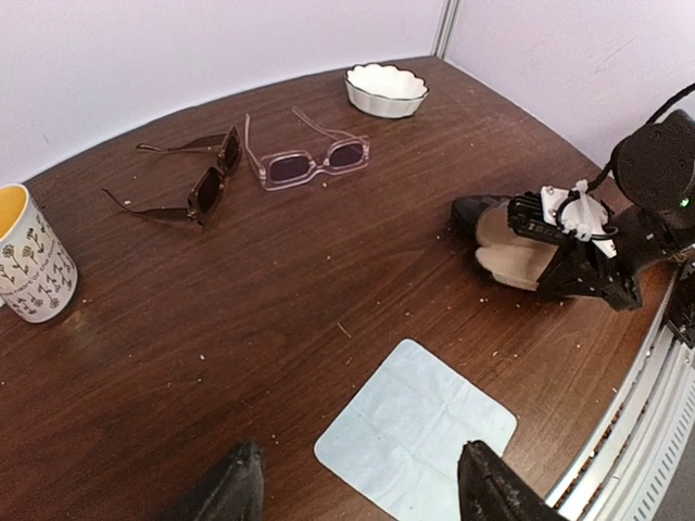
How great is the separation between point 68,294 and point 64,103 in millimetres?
326

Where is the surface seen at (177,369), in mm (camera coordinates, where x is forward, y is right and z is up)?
(286, -157, -86)

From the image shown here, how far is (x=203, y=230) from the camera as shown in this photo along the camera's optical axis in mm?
377

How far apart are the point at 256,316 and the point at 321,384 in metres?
0.09

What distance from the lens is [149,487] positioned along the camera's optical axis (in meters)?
0.22

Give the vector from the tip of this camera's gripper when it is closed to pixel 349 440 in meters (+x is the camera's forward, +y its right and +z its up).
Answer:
(0.180, -0.008, -0.083)

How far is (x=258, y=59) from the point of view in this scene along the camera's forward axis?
56.3 cm

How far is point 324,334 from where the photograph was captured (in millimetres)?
326

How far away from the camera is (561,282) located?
0.32 meters

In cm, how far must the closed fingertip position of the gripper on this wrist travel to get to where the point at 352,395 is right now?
20.9

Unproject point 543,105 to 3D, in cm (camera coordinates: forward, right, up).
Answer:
(68.8, 41.6, 37.0)

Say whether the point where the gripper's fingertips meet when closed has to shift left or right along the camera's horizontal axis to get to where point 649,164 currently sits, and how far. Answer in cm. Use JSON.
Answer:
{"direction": "right", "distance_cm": 18.3}

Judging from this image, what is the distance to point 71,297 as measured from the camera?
0.30 meters

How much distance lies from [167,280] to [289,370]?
0.514ft

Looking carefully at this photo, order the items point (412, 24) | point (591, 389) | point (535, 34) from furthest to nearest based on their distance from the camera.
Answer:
point (412, 24) → point (535, 34) → point (591, 389)

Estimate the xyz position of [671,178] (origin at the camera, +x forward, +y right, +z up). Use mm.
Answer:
(160, 190, 56)

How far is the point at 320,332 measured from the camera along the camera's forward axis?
0.33 meters

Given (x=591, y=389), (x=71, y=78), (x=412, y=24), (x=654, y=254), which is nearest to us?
(x=654, y=254)

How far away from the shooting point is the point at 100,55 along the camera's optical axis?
38.0cm

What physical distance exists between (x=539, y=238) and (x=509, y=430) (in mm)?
172

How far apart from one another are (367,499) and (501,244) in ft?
0.86

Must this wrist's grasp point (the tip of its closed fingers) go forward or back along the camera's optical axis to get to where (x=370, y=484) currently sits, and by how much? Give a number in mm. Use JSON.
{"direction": "forward", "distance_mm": 160}

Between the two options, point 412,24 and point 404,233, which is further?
point 412,24

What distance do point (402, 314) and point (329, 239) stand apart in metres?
0.11

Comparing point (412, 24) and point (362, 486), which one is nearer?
point (362, 486)

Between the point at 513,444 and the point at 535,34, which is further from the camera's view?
the point at 535,34

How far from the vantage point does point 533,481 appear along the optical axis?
262 mm
